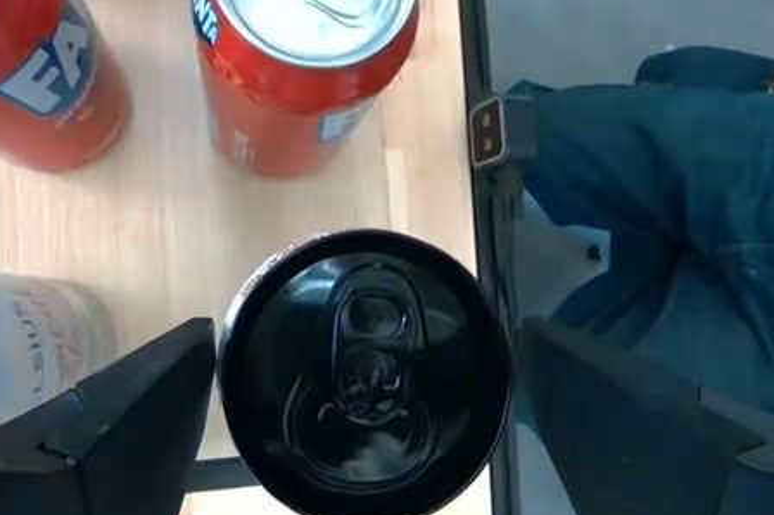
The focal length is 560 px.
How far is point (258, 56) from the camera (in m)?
0.145
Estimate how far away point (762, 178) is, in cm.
64.6
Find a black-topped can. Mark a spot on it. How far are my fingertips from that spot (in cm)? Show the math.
Where the fingertips would meet: pixel (373, 344), depth: about 11.0 cm
Black-topped can: pixel (361, 406), depth: about 10.4 cm
Forward = object depth - fingertip depth = 10.4 - 11.0 = -0.6 cm
Right of the fingertips: about -0.3 cm
Down from the fingertips: about 1.1 cm
Straight-line distance = sqrt(forward^2 + right^2 + down^2) = sqrt((-0.6)^2 + (-0.3)^2 + 1.1^2) = 1.3 cm
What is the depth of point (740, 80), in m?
0.737
